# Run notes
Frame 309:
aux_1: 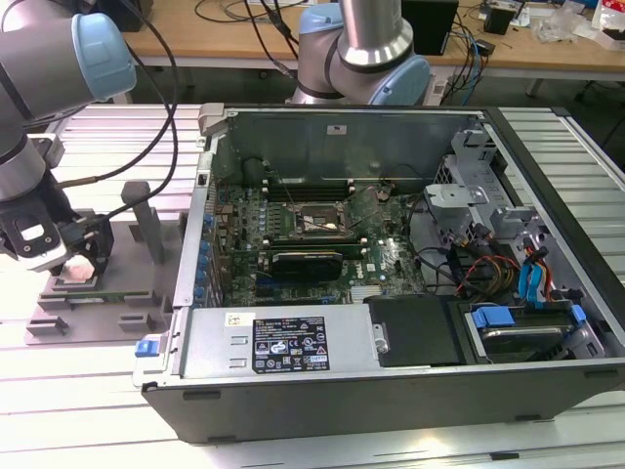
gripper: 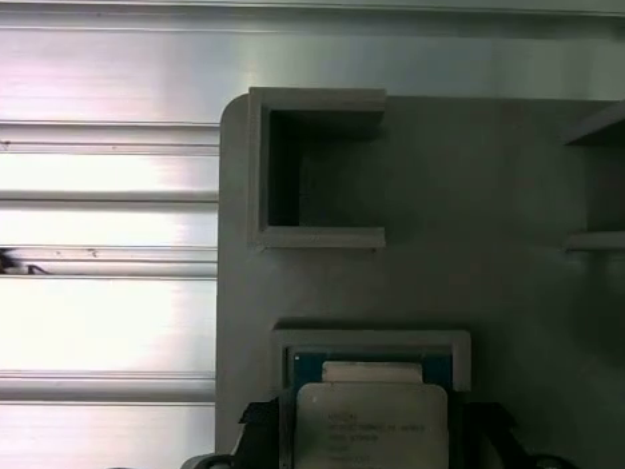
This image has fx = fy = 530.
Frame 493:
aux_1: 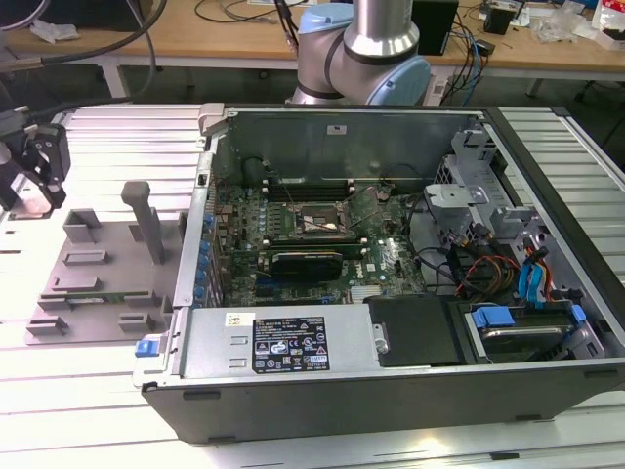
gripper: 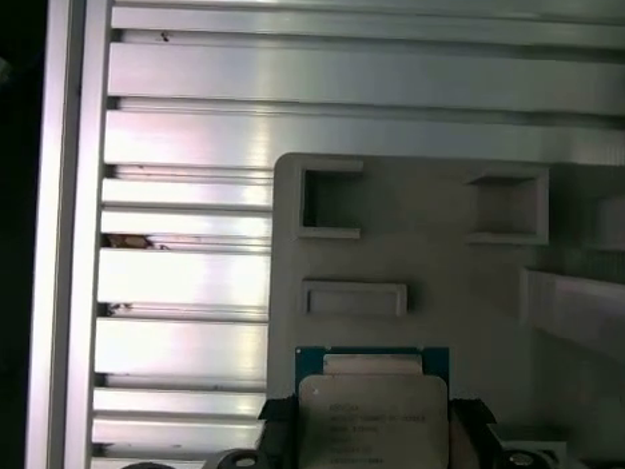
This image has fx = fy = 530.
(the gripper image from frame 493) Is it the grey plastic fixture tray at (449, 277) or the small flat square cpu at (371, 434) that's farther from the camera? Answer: I think the grey plastic fixture tray.
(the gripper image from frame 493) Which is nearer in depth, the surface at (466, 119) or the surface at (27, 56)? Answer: the surface at (466, 119)
